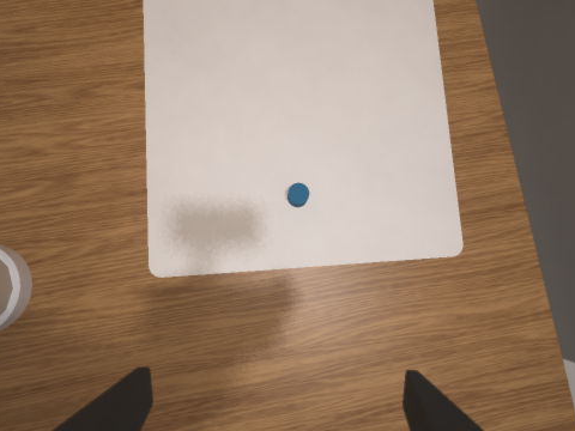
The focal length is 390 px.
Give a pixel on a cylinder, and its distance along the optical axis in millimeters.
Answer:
(297,194), 394 millimeters

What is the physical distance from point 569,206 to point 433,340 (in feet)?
1.60

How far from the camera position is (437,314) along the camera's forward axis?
1.332 feet

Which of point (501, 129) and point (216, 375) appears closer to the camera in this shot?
point (216, 375)

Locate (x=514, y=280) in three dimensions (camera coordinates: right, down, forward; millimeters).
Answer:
(247, 71, 412)

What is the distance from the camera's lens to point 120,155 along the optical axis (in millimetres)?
421

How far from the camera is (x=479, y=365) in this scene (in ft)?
1.31

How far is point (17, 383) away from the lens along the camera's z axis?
38.9 cm

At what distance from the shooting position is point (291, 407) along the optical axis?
39.1 cm

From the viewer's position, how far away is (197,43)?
43.8cm

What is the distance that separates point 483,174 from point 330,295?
21.9 centimetres

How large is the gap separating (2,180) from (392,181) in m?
0.41

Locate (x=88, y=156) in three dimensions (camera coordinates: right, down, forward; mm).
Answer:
(-210, -63, 420)

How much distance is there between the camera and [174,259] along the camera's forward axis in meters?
0.41

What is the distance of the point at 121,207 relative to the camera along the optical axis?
0.41 meters

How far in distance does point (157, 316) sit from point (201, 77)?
261mm
